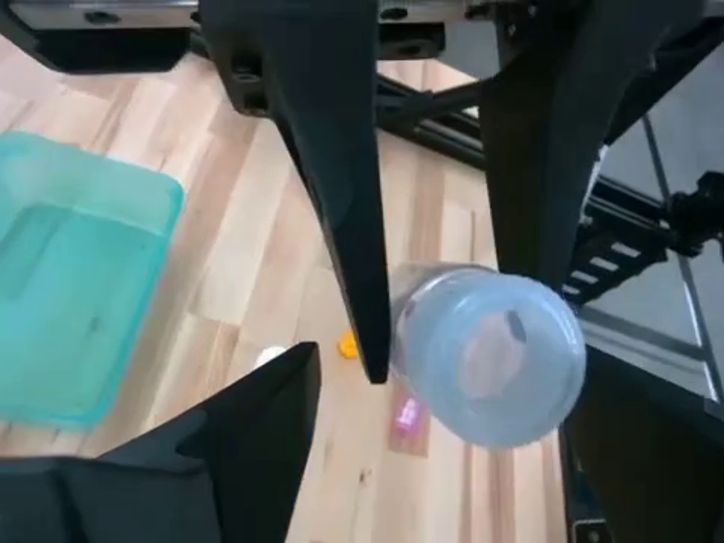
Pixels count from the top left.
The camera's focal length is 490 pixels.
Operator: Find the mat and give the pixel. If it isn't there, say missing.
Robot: missing
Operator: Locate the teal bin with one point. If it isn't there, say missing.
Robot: (36, 302)
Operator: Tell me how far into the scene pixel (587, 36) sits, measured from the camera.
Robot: around 3.8 inches
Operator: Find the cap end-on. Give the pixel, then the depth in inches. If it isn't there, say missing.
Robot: (487, 355), 3.4 inches
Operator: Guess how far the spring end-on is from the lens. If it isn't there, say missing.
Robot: missing
